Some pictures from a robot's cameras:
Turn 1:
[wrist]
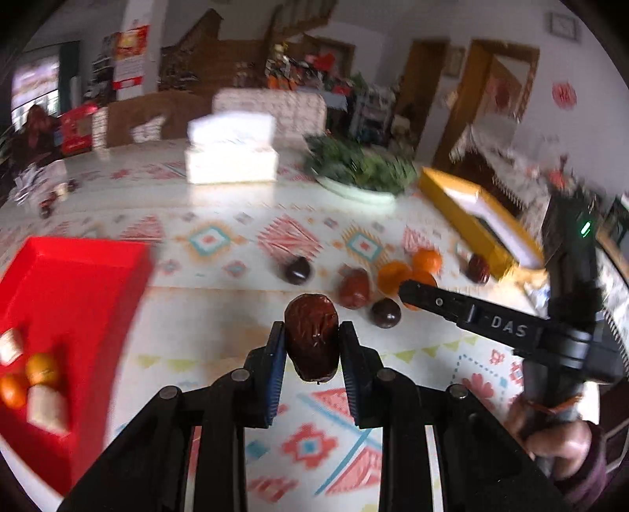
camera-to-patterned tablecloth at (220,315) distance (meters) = 0.188
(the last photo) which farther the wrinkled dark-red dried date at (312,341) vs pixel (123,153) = pixel (123,153)
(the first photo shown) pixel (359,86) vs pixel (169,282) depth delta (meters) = 2.957
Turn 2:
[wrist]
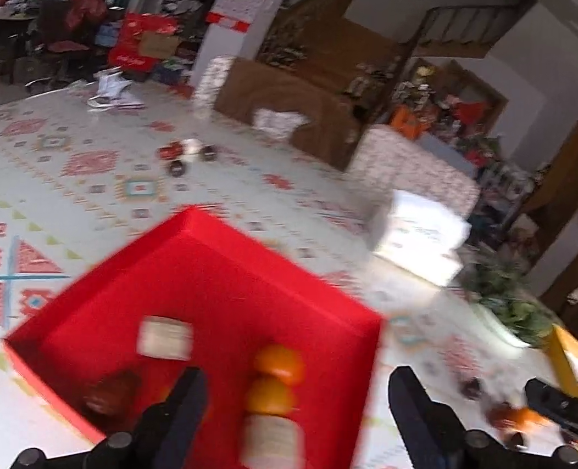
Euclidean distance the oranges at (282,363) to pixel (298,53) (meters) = 3.824
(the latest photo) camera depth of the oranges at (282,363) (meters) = 0.228
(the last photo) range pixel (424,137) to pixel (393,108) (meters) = 0.403
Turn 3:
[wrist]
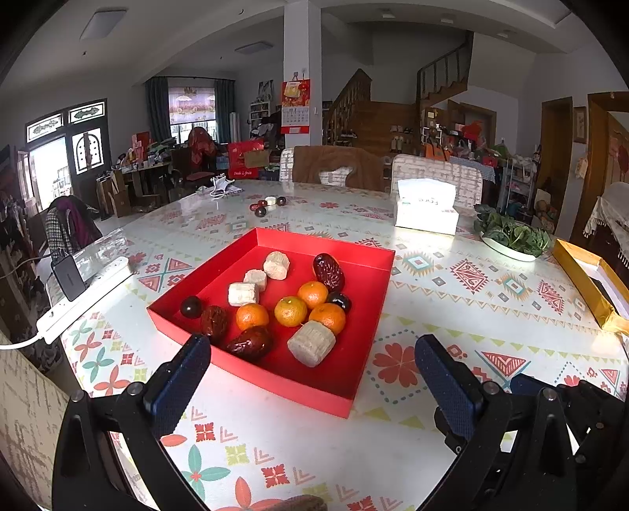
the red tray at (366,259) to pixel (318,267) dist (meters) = 0.099
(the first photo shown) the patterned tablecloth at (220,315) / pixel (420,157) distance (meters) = 3.264
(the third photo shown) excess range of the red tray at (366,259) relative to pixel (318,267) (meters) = 0.068
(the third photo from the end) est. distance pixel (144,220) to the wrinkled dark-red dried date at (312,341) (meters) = 0.283
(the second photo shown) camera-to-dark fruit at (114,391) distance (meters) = 0.166
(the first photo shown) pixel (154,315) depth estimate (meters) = 0.171
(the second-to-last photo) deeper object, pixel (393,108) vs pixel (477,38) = pixel (477,38)
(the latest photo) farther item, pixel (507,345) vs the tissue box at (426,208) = tissue box at (426,208)
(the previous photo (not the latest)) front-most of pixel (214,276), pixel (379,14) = pixel (214,276)
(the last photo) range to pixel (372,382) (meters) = 0.192
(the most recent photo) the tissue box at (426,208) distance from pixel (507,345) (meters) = 0.322
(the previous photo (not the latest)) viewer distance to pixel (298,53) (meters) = 3.400
